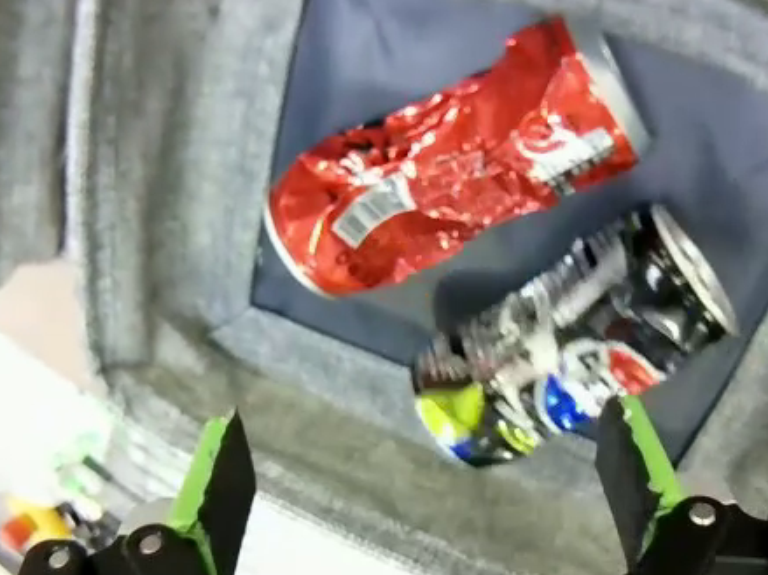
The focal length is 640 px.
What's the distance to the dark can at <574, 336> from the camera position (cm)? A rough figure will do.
20
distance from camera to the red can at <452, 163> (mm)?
194
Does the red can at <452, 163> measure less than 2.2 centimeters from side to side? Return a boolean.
false
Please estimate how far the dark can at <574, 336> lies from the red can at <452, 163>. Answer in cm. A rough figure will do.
7
